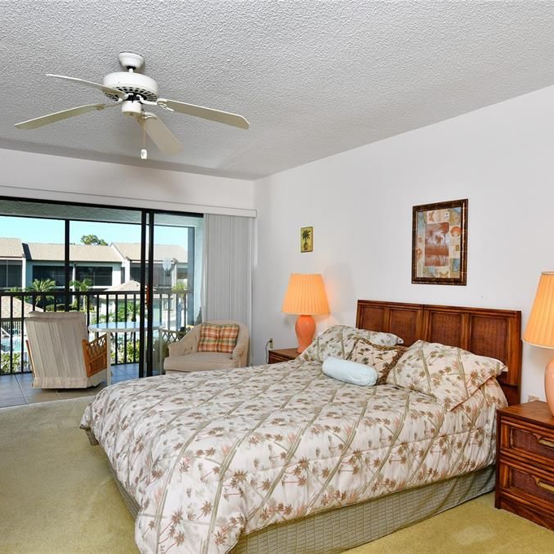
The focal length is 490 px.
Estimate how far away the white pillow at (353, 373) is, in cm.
317.0
